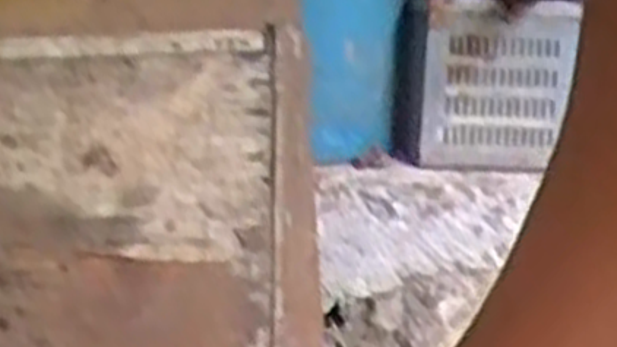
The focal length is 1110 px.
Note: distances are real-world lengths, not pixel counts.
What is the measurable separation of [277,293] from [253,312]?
0.90 inches

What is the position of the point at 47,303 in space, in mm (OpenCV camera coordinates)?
(-204, 102, 859)

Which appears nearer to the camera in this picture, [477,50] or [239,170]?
[239,170]

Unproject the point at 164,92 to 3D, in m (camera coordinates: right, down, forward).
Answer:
(-0.114, -0.064, 0.870)

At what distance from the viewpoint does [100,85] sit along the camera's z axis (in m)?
0.87

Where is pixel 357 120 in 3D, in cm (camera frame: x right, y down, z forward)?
(4.5, -4.9, 102.8)

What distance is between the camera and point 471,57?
3.335ft

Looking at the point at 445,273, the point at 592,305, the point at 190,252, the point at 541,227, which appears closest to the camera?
the point at 592,305

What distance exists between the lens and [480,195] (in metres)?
1.00

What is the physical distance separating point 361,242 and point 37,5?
35.5cm

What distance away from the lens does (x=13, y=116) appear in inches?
34.53

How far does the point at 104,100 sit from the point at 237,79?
0.372ft

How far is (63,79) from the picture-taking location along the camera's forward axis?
0.87m

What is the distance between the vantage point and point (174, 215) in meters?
0.85

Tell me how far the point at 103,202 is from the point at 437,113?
337 mm

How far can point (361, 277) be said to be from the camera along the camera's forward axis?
98.0 centimetres

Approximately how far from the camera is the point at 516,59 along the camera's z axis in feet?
3.36

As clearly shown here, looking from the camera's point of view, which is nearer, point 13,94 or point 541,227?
point 541,227

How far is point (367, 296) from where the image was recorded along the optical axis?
3.207 feet

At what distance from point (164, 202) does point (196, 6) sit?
0.703 ft

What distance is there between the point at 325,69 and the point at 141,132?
0.21 m

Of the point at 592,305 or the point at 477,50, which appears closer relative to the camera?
the point at 592,305

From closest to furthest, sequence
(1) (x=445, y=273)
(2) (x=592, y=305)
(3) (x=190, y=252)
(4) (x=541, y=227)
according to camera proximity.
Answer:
(2) (x=592, y=305) → (4) (x=541, y=227) → (3) (x=190, y=252) → (1) (x=445, y=273)
